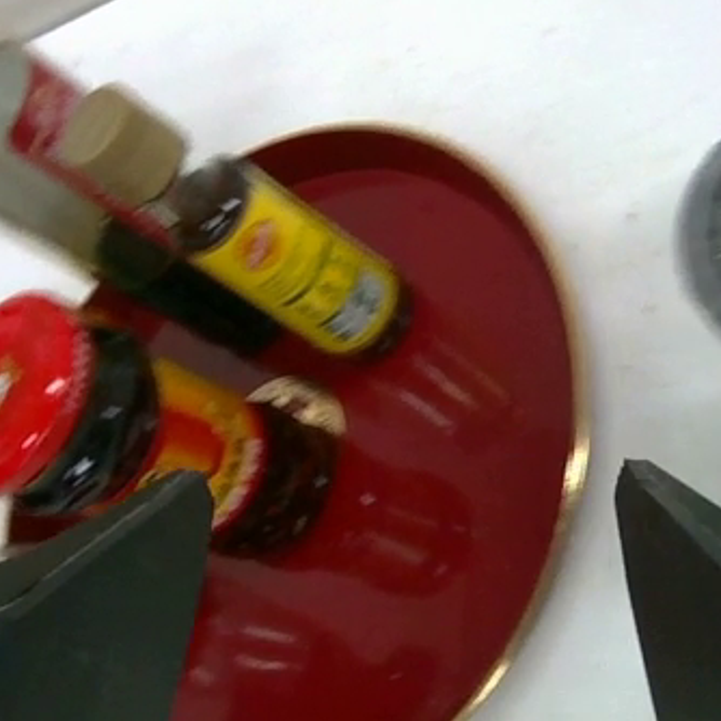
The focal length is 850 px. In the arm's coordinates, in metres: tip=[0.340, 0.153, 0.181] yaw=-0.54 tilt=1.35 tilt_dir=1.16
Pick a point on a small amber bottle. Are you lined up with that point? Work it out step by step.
Small amber bottle: at (242, 227)
Where the gripper would land if lowered straight down: (666, 615)
Gap right in the picture ≈ -0.097 m
Gap up in the picture ≈ 0.119 m
Picture right, in the arm's axes = (cos(yaw), sin(yaw)) = (cos(-0.54), sin(-0.54)) = (0.858, -0.514)
Picture up, in the arm's axes = (-sin(yaw), cos(yaw)) = (0.514, 0.858)
Move = gap right × picture right + gap up × picture up = -0.097 × (0.858, -0.514) + 0.119 × (0.514, 0.858) = (-0.022, 0.152) m
Target = tip + move = (0.340, 0.153) + (-0.022, 0.152) = (0.318, 0.305) m
Length of the move = √((-0.022)² + 0.152²) = 0.154 m
Lined up (within 0.02 m)? 0.154 ≥ 0.02, so no
